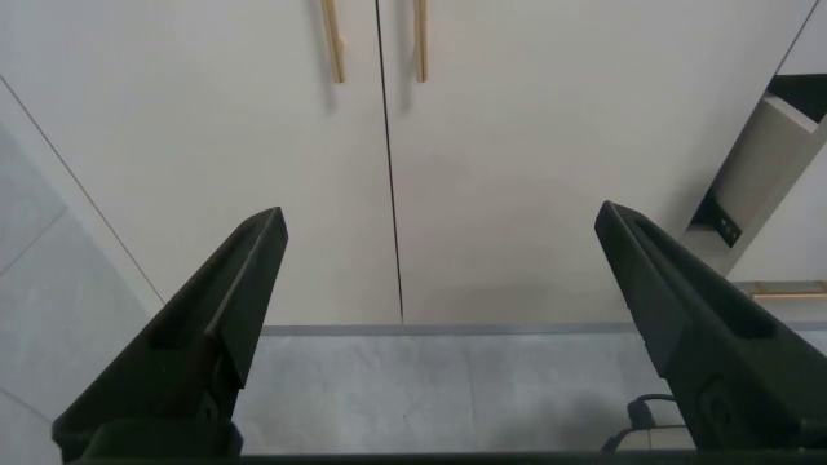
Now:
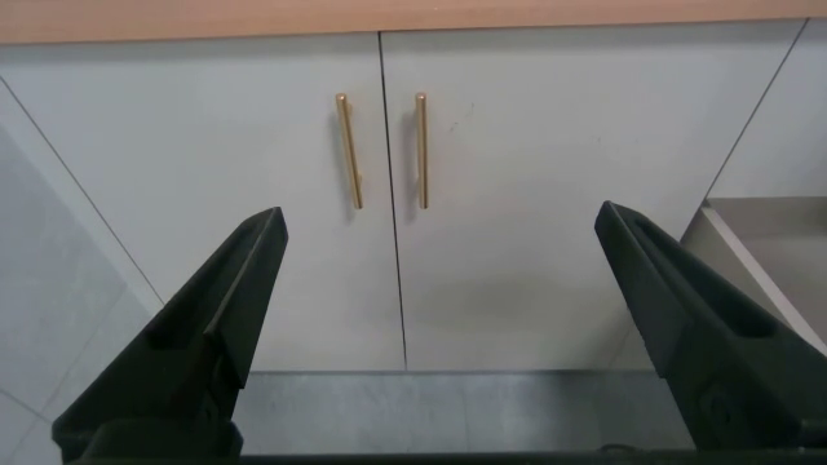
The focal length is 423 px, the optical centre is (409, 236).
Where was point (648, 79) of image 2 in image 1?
out of view
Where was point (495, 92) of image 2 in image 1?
out of view
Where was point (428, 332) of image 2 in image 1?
[428, 273]
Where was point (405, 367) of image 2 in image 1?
[401, 321]
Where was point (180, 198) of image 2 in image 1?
[120, 78]
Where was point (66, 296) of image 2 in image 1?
out of view
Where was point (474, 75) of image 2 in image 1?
out of view
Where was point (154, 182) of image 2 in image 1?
[85, 54]
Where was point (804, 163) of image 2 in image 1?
out of view
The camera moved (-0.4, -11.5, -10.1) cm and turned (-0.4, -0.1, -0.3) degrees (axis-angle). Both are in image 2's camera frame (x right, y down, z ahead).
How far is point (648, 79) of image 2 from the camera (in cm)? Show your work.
Same point in image 1: out of view, so can't triangulate
Depth by eye ≈ 41.7 cm
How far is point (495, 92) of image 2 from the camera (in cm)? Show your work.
Same point in image 1: out of view, so can't triangulate
Depth by eye ≈ 42.6 cm
